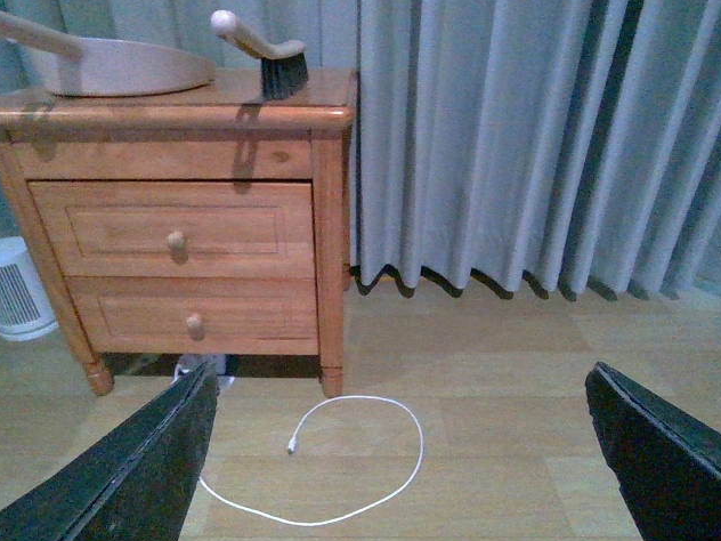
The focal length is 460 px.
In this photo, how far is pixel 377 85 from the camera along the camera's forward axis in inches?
34.16

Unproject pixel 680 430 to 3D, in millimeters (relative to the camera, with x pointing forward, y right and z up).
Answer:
(75, 54, -27)

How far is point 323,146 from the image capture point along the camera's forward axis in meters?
0.59

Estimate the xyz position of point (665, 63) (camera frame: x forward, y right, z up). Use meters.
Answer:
(0.835, 0.564, 0.383)

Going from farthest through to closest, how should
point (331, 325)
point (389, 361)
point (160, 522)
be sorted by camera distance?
point (389, 361) → point (331, 325) → point (160, 522)

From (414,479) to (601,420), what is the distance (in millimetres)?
674

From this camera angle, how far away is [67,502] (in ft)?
0.20

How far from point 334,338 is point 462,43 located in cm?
59.8

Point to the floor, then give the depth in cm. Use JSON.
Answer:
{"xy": [510, 430], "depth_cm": 78.4}

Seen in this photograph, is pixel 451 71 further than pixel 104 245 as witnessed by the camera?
Yes

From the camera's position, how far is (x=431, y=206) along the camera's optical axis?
997mm

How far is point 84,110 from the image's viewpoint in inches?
21.86

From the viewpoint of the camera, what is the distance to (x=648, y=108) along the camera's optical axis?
874 millimetres

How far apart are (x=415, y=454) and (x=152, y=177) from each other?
578 millimetres

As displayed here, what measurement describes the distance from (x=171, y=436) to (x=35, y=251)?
0.73 m

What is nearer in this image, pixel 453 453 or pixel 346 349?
pixel 453 453

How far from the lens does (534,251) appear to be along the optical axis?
1053 mm

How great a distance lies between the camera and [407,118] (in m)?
0.91
